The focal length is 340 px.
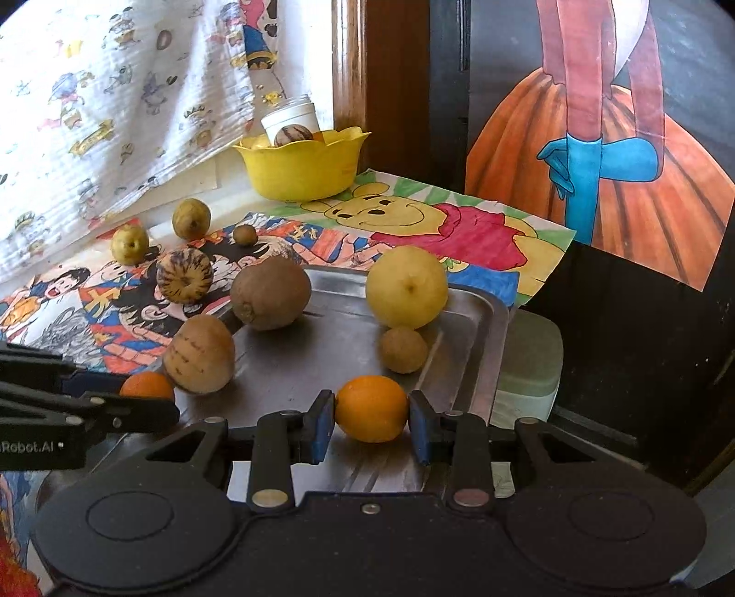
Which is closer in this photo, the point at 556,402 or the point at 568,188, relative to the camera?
the point at 568,188

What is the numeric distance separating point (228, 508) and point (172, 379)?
14.5 centimetres

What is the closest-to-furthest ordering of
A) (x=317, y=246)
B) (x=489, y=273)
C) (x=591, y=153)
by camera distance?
(x=489, y=273) < (x=317, y=246) < (x=591, y=153)

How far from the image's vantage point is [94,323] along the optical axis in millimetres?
245

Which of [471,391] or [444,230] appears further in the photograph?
[444,230]

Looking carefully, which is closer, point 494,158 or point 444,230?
point 444,230

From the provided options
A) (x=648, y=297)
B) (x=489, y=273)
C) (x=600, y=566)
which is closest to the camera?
(x=600, y=566)

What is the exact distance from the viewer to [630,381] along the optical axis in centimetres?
65.3

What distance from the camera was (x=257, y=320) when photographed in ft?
0.71

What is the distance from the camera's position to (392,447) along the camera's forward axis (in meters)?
0.16

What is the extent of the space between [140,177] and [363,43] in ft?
1.41

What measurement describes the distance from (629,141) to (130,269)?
32.35 inches

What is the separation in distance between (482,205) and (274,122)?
1.049ft

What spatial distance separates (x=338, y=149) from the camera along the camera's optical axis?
1.393 feet

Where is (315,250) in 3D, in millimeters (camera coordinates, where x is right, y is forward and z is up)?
(-55, 337, 65)

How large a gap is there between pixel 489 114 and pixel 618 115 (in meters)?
0.27

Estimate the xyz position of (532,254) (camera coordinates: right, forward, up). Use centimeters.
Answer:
(18.1, 35.3, 7.0)

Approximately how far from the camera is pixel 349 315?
0.25 metres

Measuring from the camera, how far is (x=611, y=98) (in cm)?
41.6

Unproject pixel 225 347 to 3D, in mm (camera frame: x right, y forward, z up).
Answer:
(-80, 177, -17)

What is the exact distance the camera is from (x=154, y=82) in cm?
33.8

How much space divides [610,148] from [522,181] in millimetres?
209

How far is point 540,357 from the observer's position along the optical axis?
1.918 feet
